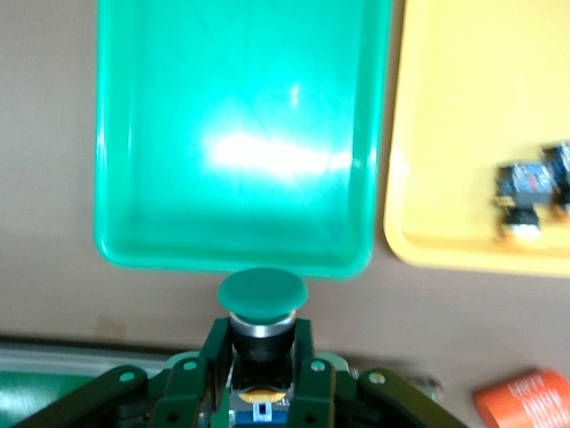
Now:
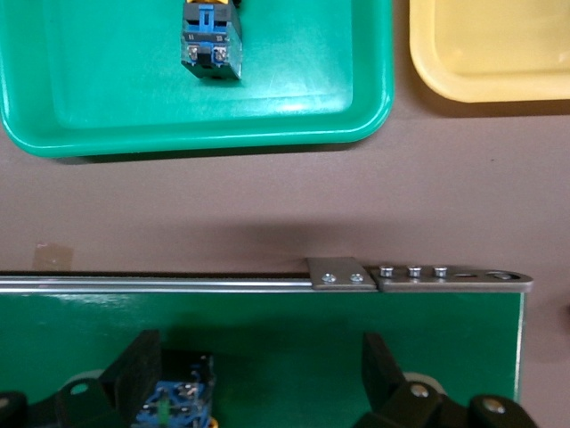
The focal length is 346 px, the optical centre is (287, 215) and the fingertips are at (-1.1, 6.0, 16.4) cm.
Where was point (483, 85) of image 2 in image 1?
[428, 256]
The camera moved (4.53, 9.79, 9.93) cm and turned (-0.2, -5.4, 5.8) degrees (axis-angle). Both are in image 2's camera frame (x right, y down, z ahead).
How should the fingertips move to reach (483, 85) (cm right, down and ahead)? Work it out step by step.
In image 1: (428, 256)
Lens distortion: small
Corrected for the turn = (428, 256) rotated by (0.2, 5.4, -5.8) degrees = (471, 240)
Shift in y = 240 - 85 = 155 px
Pixels from centre = 240 - 215 = 25 px
Depth = (focal length · move down - pixels from centre · move ahead) / shift = (346 · 9.79 - 25 · 9.93) / 155 = (3387.34 - 248.25) / 155 = 3139.09 / 155 = 20.3 cm
Right of the camera ≈ 11.7 cm
Down from the camera ≈ -7.7 cm
Offset = (right, down, depth) - fingertips = (11.7, -7.7, 20.3) - (-1.1, 6.0, 16.4) = (12.8, -13.7, 3.9) cm
Would the fingertips close on that exact spot? no
